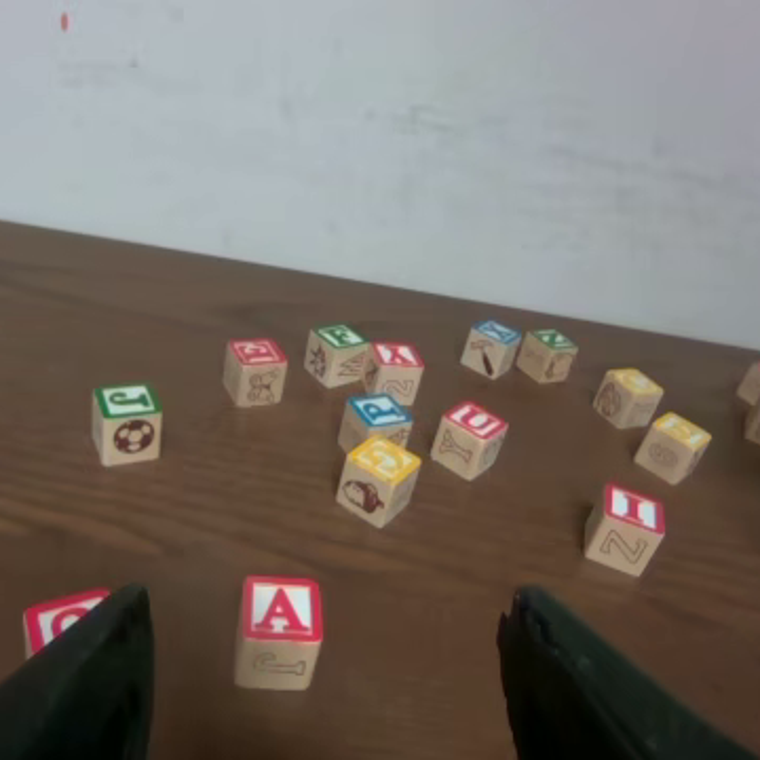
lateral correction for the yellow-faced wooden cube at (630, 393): Right: 21 cm
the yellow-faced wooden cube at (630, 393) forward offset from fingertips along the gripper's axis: 35 cm
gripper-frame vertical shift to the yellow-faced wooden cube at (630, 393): Down: 14 cm
